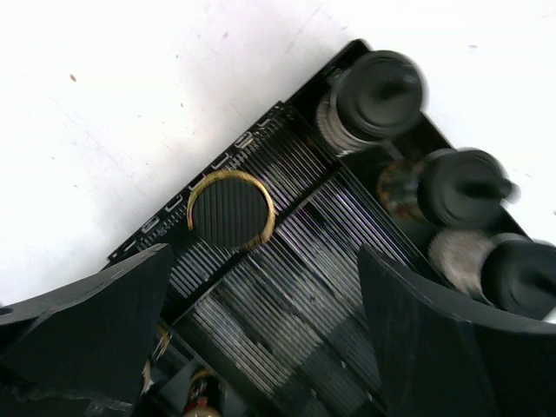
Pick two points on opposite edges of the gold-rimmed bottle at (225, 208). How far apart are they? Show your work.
True size ≈ 4.5 cm
Opposite edges: (188, 203), (274, 216)
Apparent size = √((274 - 188)² + (216 - 203)²) = 87 px
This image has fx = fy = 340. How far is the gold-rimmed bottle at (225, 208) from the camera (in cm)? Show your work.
Depth = focal length · true size / apparent size = 340 · 4.5 / 87 = 17.6 cm
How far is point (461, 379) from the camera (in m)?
0.066
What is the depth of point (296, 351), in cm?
35.2
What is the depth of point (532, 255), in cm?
25.4
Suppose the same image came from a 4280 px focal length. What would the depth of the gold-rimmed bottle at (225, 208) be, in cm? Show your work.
Depth = focal length · true size / apparent size = 4280 · 4.5 / 87 = 221.4 cm
